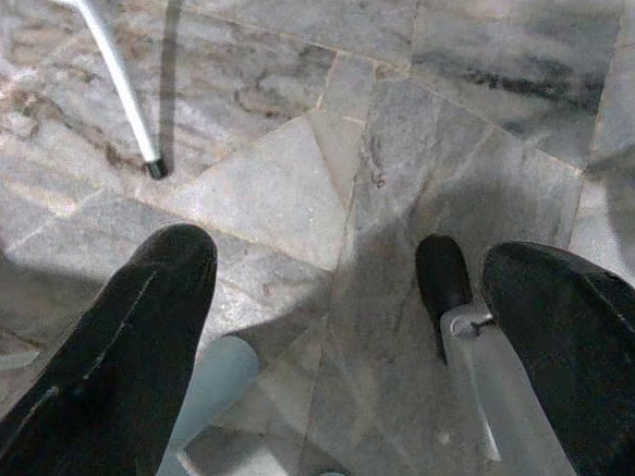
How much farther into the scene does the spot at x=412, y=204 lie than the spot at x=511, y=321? approximately 54.4 cm
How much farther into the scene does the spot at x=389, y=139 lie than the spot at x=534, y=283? approximately 55.4 cm
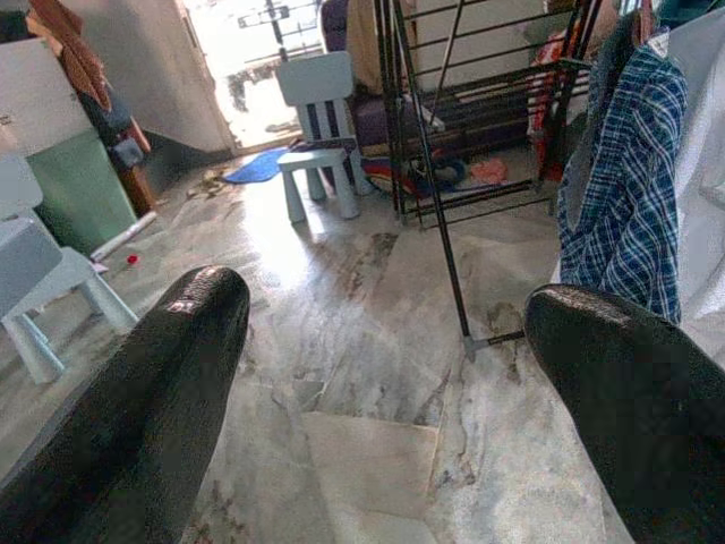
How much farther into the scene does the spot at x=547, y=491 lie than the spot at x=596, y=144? approximately 26.5 cm
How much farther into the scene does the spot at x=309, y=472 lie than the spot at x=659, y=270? approximately 53.4 cm
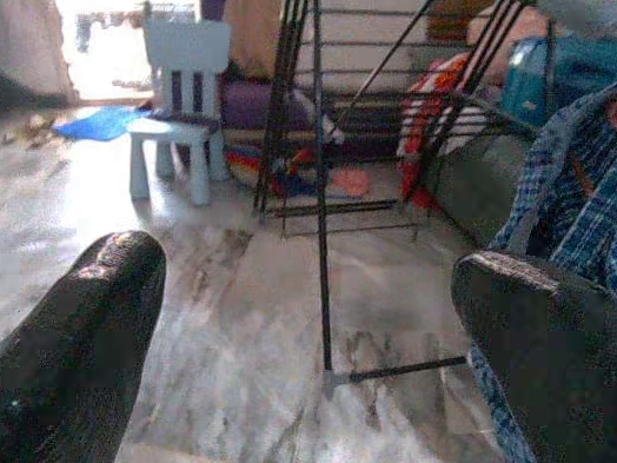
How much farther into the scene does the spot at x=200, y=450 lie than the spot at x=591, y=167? approximately 41.2 cm
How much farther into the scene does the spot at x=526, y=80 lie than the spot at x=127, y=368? approximately 128.2 cm
